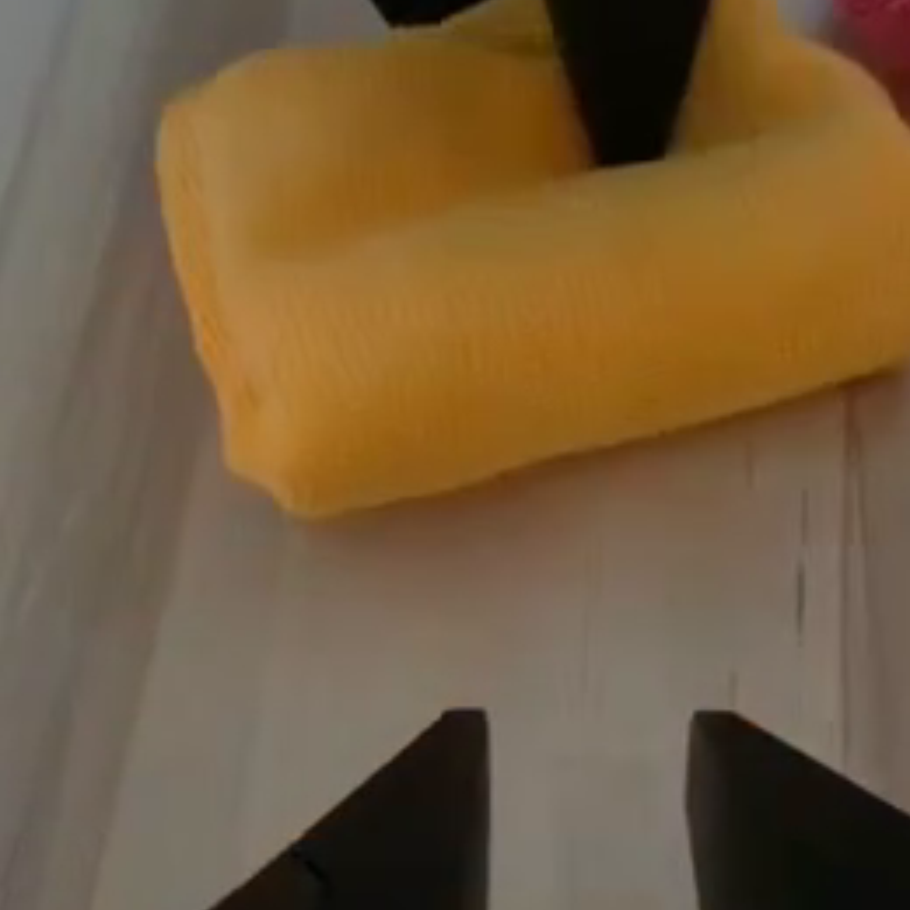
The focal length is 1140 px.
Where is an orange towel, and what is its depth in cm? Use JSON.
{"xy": [484, 306], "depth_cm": 15.9}
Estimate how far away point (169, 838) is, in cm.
16.6
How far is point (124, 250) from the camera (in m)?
0.21
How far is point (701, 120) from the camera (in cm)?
17.8
